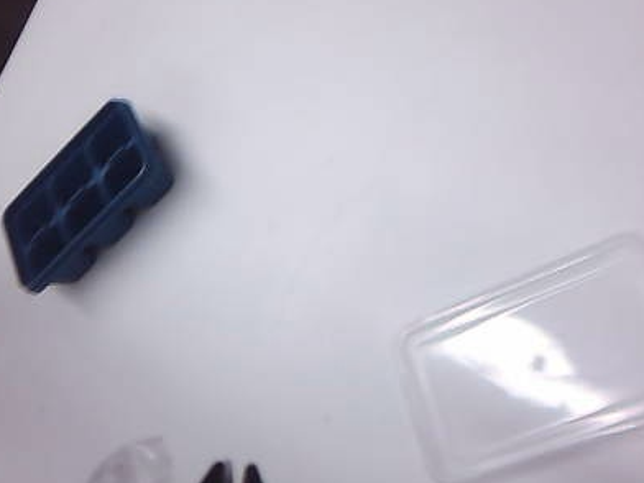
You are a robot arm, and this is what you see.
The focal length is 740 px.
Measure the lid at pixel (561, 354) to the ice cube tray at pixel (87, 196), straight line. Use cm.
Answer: Roughly 27.8 cm.
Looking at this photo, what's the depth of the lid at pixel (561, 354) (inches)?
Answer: Roughly 11.5 in.
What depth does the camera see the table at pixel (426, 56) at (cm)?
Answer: Roughly 36.9 cm.
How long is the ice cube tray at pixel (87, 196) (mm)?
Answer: Roughly 118 mm.
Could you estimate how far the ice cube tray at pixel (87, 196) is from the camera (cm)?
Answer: Roughly 44.0 cm.
